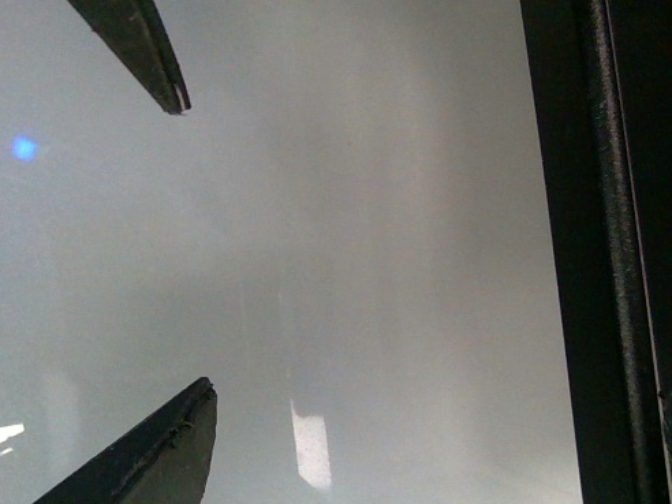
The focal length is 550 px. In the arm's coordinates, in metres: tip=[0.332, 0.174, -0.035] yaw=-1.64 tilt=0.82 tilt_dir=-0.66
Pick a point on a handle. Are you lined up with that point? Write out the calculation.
Handle: pixel (601, 290)
Going straight down, the gripper lands at: (234, 371)
Offset right in the image ≈ 0.011 m
Offset up in the image ≈ 0.019 m
Image right, in the arm's axes = (cos(yaw), sin(yaw)) = (cos(-1.64), sin(-1.64)) = (-0.069, -0.998)
Image up, in the arm's axes = (-sin(yaw), cos(yaw)) = (0.998, -0.069)
Move = offset right · image right + offset up · image up = 0.011 · (-0.069, -0.998) + 0.019 · (0.998, -0.069) = (0.018, -0.012) m
Target = tip + move = (0.332, 0.174) + (0.018, -0.012) = (0.350, 0.162) m
Length of the move = √(0.018² + (-0.012)²) = 0.022 m
Lined up (within 0.02 m)? 0.022 ≥ 0.02, so no
